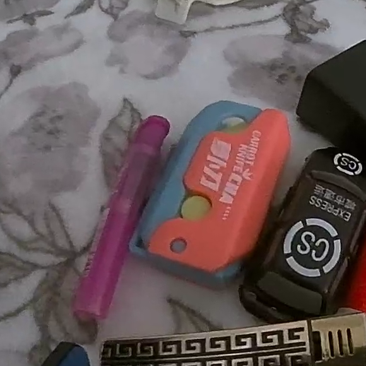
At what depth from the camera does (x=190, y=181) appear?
0.134 m

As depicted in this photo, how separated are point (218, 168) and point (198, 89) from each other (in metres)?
0.063

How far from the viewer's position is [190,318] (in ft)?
0.421

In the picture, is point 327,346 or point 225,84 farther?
point 225,84

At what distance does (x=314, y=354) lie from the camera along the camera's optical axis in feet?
0.288

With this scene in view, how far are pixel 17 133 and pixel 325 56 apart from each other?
0.161 m

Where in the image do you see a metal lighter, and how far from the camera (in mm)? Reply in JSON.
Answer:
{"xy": [232, 358], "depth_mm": 95}

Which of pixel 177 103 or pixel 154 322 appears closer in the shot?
pixel 154 322

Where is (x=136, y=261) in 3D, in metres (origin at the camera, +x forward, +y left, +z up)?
(0.141, 0.017, -0.029)

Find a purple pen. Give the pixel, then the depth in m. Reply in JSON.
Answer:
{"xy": [121, 222], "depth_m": 0.135}

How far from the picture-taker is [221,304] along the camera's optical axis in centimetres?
13.0

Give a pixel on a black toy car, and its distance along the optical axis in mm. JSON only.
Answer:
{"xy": [312, 242], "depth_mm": 110}

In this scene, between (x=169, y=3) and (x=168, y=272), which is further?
(x=169, y=3)

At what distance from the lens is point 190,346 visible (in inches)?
3.97

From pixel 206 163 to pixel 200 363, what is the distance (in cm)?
6.8

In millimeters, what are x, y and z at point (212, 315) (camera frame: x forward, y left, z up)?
(128, -9, -46)

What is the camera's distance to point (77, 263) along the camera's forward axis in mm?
144

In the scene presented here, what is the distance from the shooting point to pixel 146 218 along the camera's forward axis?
132 mm

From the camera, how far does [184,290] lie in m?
0.134

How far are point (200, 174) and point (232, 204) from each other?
1.6 cm
